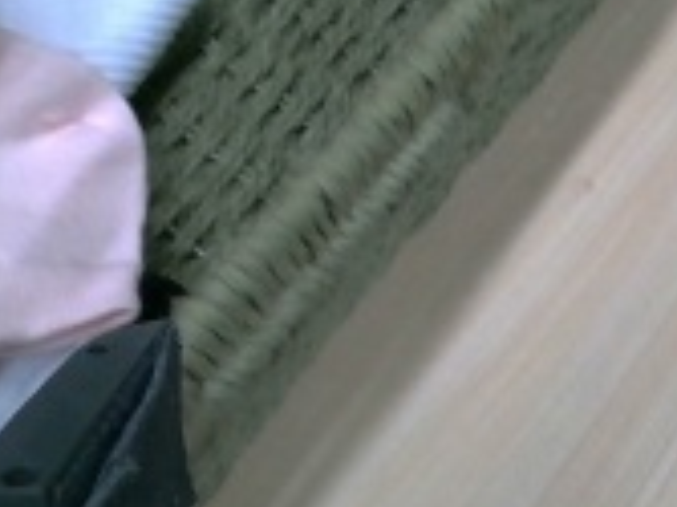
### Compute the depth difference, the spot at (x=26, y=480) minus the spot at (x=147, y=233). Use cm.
approximately -17.1 cm

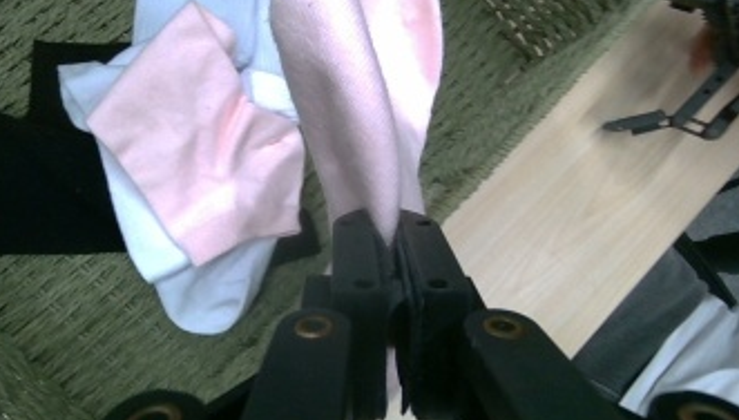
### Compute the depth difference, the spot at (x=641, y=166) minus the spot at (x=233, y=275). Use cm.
approximately 13.3 cm

